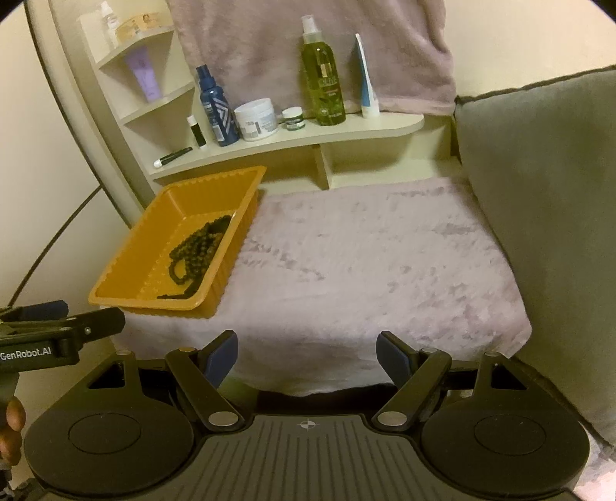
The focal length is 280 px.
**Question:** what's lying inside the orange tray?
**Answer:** a string of dark beads

**Question:** Are the camera and the surface at <510, 107> less than 16 inches apart?
**Answer:** yes

**Question:** What is the direct line distance between the tray at <147, 247> and the surface at <261, 169>? Answer in a sentence.
**Answer:** Measured point to point, the tray at <147, 247> and the surface at <261, 169> are 8.8 inches apart.

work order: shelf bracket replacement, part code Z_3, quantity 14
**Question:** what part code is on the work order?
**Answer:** Z_3

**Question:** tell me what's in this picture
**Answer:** a black gripper faces a small table covered in pinkish cloth, with an orange tray, a shelf of bottles and jars behind it, and a grey cushion on the right.

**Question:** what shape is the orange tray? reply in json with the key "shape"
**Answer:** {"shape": "rectangular"}

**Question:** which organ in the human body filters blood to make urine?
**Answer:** the kidneys

